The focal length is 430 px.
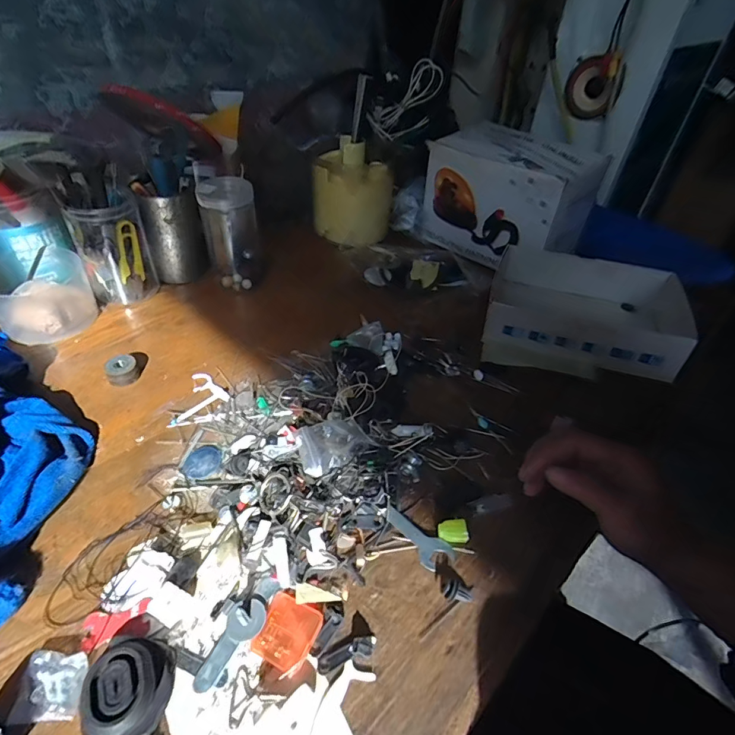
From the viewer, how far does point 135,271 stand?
1.644 ft

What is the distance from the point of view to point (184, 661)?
0.840 feet

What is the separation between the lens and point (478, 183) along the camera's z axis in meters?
0.569

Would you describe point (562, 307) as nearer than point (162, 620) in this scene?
No

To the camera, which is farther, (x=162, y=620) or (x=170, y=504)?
(x=170, y=504)

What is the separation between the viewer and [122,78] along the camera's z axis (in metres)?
0.554

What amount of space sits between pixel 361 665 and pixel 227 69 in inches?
29.90

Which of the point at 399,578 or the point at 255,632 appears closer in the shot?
the point at 255,632

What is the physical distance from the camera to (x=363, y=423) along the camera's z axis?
37.1cm

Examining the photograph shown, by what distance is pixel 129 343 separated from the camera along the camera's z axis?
470mm

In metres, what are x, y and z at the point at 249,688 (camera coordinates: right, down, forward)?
(-0.068, 0.184, 0.246)

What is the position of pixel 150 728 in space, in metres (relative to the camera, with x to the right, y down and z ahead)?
(-0.117, 0.194, 0.230)

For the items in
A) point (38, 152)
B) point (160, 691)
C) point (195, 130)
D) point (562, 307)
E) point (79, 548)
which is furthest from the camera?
point (562, 307)

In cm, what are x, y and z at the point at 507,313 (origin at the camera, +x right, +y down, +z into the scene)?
(15.4, -6.0, 47.2)

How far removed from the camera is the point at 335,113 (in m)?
0.725

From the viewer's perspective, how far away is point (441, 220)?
0.644 metres

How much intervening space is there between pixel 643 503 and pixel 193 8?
767 mm

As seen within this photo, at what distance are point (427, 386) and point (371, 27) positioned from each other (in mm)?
741

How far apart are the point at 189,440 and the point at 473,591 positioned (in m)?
0.259

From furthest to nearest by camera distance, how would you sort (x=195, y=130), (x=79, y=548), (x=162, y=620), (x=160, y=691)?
(x=195, y=130) > (x=79, y=548) > (x=162, y=620) > (x=160, y=691)

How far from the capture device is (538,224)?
547mm

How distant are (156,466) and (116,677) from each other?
0.504 feet

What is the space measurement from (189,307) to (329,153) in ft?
1.086
